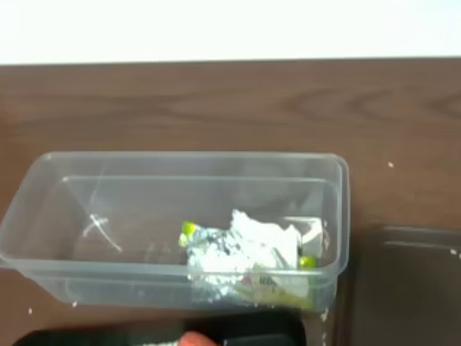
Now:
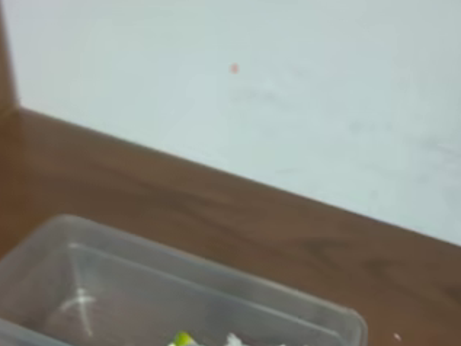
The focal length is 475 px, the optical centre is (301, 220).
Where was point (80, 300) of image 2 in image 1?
[96, 223]
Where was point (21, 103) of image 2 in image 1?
out of view
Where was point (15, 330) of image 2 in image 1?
[43, 264]
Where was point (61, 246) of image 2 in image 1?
[57, 182]
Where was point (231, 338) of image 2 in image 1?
[235, 213]
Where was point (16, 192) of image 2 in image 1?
[3, 148]
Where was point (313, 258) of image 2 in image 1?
[294, 116]
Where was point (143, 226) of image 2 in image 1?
[127, 140]
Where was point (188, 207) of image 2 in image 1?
[162, 107]
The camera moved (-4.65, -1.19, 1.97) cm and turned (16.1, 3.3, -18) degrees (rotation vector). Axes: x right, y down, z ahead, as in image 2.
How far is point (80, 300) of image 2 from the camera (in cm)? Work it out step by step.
Same point in image 1: (96, 223)
Lens distortion: small
Corrected for the turn = (96, 223) rotated by (-16.1, -3.3, 18) degrees = (46, 287)
Disparity in x = 46 - 80 = -34 px
Pixels from centre = 46 - 301 = -255 px
Depth = (focal length * move right - pixels from centre * move ahead) / disparity = (475 * (-4.65) - (-255) * 1.97) / (-34) = (-2208.75 - (-502.35)) / (-34) = -1706.4 / (-34) = 50.2 cm
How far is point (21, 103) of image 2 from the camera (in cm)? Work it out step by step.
Same point in image 1: out of view, so can't triangulate
Estimated depth: about 75.1 cm
